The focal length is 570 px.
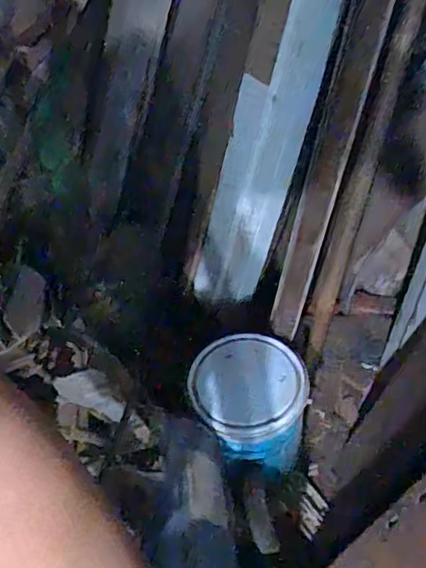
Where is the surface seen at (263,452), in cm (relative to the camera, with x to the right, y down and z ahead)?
(7.5, 25.1, 84.3)

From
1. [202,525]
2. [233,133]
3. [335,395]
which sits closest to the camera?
[202,525]

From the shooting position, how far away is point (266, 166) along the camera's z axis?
969 millimetres

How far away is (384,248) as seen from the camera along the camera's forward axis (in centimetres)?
116.0

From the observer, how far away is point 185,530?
660 millimetres

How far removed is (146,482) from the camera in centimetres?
62.0

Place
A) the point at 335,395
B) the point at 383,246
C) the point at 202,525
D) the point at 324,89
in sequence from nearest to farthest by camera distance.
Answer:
the point at 202,525
the point at 324,89
the point at 335,395
the point at 383,246

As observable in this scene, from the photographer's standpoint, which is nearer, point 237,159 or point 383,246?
point 237,159

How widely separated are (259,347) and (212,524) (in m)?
0.282

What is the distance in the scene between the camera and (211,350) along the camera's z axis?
2.946 feet

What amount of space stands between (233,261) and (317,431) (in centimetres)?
34.6

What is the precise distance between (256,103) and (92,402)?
0.529 metres

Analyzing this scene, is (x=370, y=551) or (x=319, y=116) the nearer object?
(x=370, y=551)

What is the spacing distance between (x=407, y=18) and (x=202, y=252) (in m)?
0.519

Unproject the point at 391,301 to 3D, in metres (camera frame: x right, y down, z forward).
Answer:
(0.356, 0.034, 1.126)

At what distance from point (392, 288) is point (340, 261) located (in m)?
0.129

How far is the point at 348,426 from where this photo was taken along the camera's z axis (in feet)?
3.344

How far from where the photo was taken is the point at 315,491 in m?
0.933

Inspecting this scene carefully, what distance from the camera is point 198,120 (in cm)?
91.9

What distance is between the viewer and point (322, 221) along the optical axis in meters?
0.911

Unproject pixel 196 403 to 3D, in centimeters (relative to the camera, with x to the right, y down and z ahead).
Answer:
(-2.3, 17.5, 83.6)

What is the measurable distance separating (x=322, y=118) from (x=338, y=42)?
0.433ft

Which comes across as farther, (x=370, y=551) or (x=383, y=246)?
(x=383, y=246)
